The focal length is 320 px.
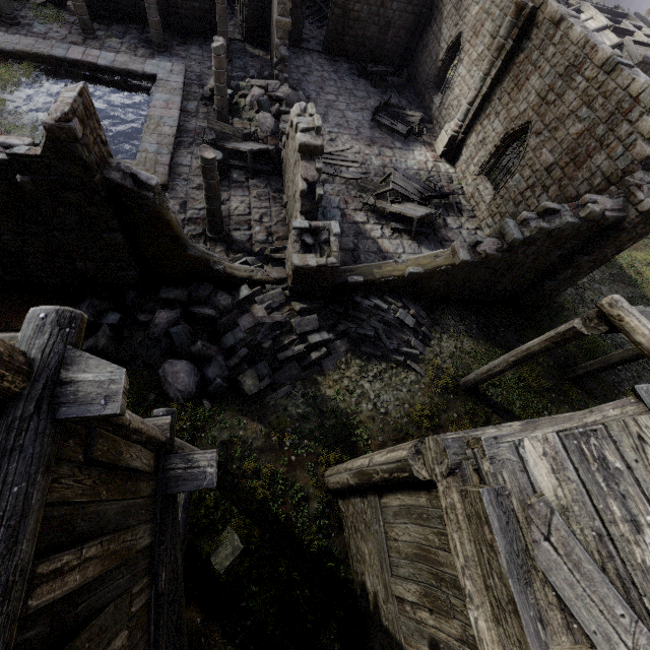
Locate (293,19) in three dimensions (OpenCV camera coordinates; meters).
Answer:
(-1.97, -18.78, 20.00)

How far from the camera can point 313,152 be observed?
9.93 metres

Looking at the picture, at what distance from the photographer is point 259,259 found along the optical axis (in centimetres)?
1159

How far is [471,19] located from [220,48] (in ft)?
42.0

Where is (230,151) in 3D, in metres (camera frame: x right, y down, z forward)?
(-4.36, -7.96, 14.94)

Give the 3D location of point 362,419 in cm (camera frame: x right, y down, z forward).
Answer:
(110, 281, 962)

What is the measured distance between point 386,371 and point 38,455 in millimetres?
9788

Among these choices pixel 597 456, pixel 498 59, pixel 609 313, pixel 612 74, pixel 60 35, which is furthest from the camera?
pixel 60 35

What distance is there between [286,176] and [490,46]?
11.9m

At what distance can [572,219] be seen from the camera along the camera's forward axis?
32.0ft

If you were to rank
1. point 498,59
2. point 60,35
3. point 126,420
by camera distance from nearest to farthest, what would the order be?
point 126,420
point 498,59
point 60,35

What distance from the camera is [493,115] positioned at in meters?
15.2

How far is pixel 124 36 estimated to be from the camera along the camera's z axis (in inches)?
720

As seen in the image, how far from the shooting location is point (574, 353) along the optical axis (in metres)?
13.2

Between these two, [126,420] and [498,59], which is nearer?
[126,420]

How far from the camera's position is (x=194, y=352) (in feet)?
29.7

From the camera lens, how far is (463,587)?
3.62 meters

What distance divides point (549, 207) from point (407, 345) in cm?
600

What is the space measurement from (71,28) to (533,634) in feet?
93.1

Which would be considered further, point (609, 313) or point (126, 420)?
point (609, 313)

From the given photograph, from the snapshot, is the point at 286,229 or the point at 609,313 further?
the point at 286,229

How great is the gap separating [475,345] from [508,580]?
32.7 ft

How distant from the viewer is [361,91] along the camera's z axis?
66.8ft
